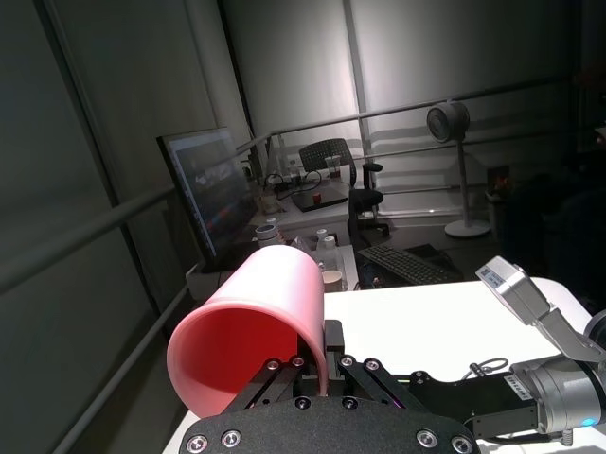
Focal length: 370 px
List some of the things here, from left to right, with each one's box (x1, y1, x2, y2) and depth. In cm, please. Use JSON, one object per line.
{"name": "black computer monitor", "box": [157, 128, 257, 269], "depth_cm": 115.3}
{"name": "clear plastic bottle", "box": [288, 160, 301, 187], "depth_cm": 224.9}
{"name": "black laptop", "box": [291, 187, 348, 212], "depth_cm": 182.4}
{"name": "black office chair", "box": [299, 138, 389, 236], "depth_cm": 295.9}
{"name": "clear plastic bottle", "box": [312, 229, 328, 271], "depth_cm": 115.1}
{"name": "clear plastic bottle", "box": [320, 236, 348, 291], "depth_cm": 113.2}
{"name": "white paper cup", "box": [322, 271, 343, 292], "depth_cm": 107.8}
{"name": "black keyboard", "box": [359, 245, 461, 285], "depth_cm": 124.1}
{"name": "white standing fan", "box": [427, 102, 490, 238], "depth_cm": 251.6}
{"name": "potted plant", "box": [486, 175, 512, 239], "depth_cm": 252.4}

